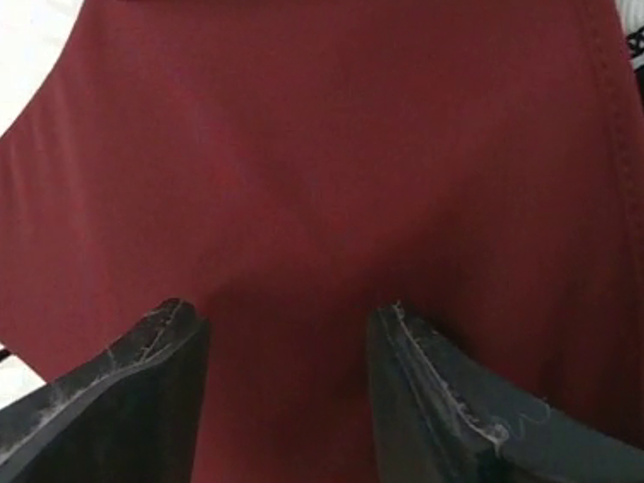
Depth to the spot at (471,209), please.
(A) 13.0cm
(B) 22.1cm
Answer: A
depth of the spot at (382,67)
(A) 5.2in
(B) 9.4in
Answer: A
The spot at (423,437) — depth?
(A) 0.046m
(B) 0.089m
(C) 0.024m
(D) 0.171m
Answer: B
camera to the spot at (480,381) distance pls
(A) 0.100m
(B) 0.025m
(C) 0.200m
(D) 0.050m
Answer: A
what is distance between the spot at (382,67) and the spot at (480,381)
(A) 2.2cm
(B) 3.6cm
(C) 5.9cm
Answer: C
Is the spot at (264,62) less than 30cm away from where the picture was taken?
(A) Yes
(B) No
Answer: A
